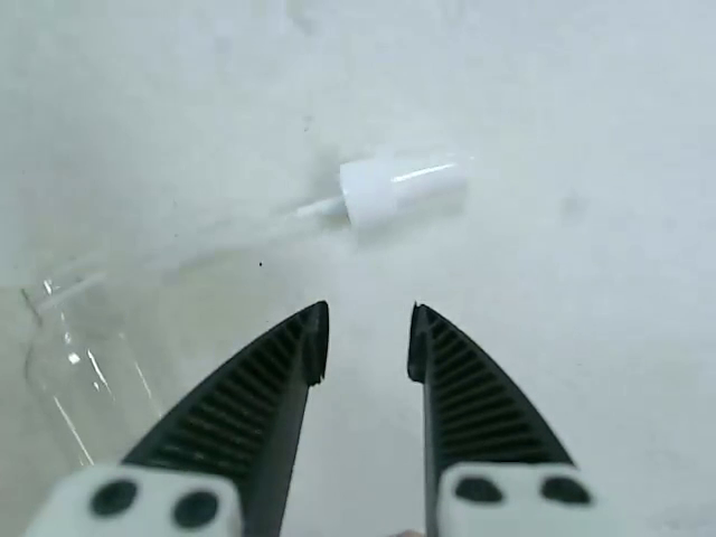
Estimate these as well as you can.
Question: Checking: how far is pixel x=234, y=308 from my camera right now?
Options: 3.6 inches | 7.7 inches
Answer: 7.7 inches

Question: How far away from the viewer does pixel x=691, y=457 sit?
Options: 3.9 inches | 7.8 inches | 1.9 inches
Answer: 7.8 inches

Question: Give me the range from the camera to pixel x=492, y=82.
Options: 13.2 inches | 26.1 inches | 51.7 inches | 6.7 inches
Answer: 6.7 inches

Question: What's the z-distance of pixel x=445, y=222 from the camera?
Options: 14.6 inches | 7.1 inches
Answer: 7.1 inches

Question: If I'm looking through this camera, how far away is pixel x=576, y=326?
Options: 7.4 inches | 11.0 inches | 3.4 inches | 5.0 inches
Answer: 7.4 inches

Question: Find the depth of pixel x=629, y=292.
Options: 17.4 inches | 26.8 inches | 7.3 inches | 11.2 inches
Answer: 7.3 inches

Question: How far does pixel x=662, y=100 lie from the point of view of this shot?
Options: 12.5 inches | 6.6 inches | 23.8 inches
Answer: 6.6 inches

